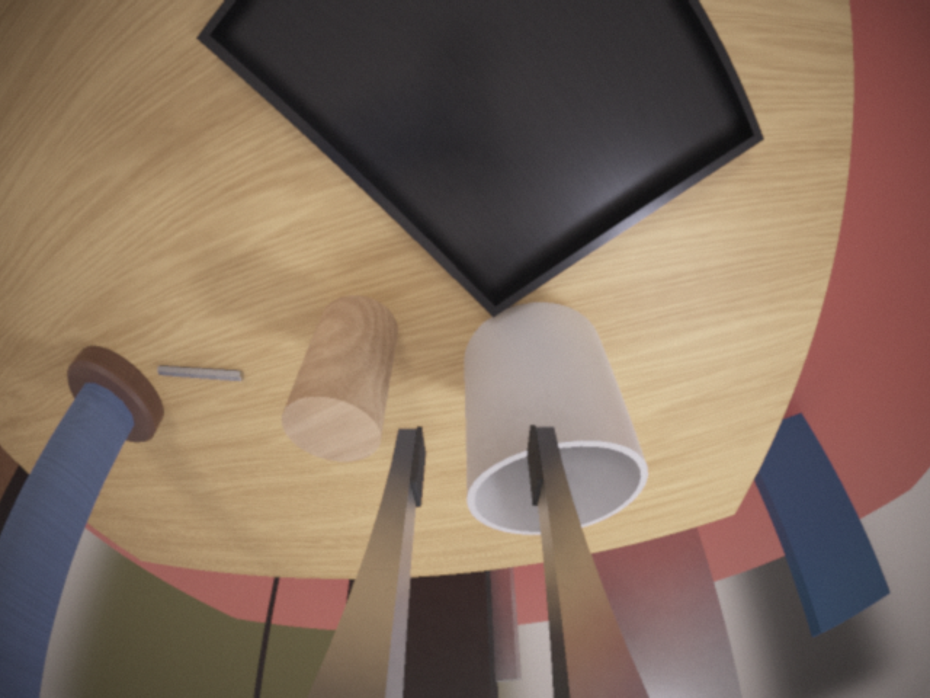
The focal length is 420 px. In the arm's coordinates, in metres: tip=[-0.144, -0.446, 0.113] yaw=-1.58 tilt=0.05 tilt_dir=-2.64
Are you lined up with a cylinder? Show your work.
Cylinder: pixel (343, 381)
Where the gripper would land: (469, 284)
Gap right in the picture ≈ -0.050 m
Gap up in the picture ≈ -0.013 m
Picture right, in the arm's axes = (cos(yaw), sin(yaw)) = (cos(-1.58), sin(-1.58)) = (-0.009, -1.000)
Picture up, in the arm's axes = (-sin(yaw), cos(yaw)) = (1.000, -0.009)
Move = gap right * picture right + gap up * picture up = -0.050 * (-0.009, -1.000) + (-0.013) * (1.000, -0.009) = (-0.013, 0.050) m
New position = tip + move = (-0.144, -0.446) + (-0.013, 0.050) = (-0.157, -0.396) m
Length of the move = sqrt((-0.013)^2 + 0.050^2) = 0.052 m
Lined up (within 0.02 m)? 0.052 >= 0.02, so no
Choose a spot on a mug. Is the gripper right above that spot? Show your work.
Mug: pixel (545, 387)
Where the gripper would land: (469, 284)
Gap right in the picture ≈ 0.029 m
Gap up in the picture ≈ -0.020 m
Picture right, in the arm's axes = (cos(yaw), sin(yaw)) = (cos(-1.58), sin(-1.58)) = (-0.009, -1.000)
Picture up, in the arm's axes = (-sin(yaw), cos(yaw)) = (1.000, -0.009)
Move = gap right * picture right + gap up * picture up = 0.029 * (-0.009, -1.000) + (-0.020) * (1.000, -0.009) = (-0.020, -0.029) m
New position = tip + move = (-0.144, -0.446) + (-0.020, -0.029) = (-0.164, -0.475) m
Length of the move = sqrt((-0.020)^2 + (-0.029)^2) = 0.035 m
Lined up (within 0.02 m)? 0.035 >= 0.02, so no
